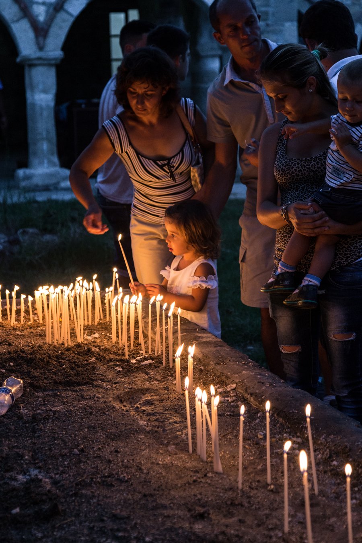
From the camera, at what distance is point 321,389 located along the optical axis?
4.25 m

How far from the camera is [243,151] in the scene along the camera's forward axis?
11.9 feet

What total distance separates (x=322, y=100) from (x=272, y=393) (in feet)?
4.32

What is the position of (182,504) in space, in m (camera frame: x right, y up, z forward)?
(0.00, -0.75, 2.16)

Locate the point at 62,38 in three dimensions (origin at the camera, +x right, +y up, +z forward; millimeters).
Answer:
(-2024, 3989, 11500)

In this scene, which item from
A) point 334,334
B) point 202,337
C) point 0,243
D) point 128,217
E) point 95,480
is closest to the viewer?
point 95,480

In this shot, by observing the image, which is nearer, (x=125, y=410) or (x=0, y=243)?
(x=125, y=410)

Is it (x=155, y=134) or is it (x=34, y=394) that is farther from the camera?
(x=155, y=134)

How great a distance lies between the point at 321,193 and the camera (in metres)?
2.84

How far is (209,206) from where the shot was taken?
394 centimetres

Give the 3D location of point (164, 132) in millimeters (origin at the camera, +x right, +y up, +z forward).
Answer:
(-97, 827, 3994)

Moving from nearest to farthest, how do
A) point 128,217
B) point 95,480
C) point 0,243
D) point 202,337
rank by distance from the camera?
1. point 95,480
2. point 202,337
3. point 128,217
4. point 0,243

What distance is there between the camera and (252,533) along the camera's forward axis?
199 centimetres

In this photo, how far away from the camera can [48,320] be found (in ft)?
12.2

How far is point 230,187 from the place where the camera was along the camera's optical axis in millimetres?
4004

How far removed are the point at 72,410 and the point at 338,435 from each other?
45.2 inches

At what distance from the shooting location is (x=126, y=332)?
3568mm

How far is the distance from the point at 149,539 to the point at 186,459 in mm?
499

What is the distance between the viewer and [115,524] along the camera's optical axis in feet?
6.81

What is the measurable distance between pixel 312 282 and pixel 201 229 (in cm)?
105

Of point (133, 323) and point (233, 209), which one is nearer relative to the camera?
point (133, 323)

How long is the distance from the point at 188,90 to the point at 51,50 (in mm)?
3825

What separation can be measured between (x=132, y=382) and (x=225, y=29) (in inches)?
75.5
